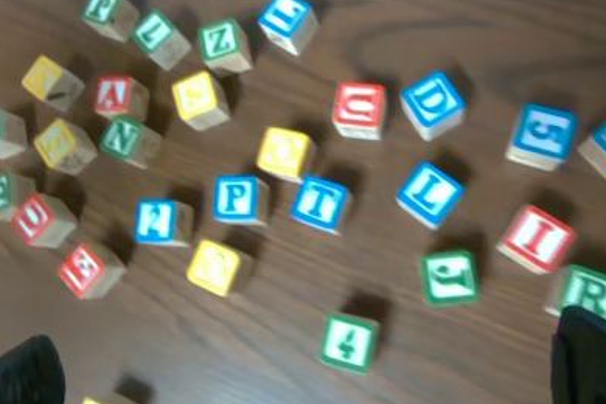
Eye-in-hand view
Q1. how far apart the yellow-faced cube located at (285,160) and the red-edged block located at (536,243)
A: 16.5 centimetres
B: 7.7 centimetres
A1. A: 16.5 centimetres

Q2. Does the yellow-faced cube located at (285,160) measure less than 9 centimetres from side to side?
A: No
B: Yes
A2. B: Yes

Q3. What's nearer the camera in this picture, the red-edged block located at (536,243) or the yellow-faced cube located at (285,160)?
A: the yellow-faced cube
B: the red-edged block
A3. B: the red-edged block

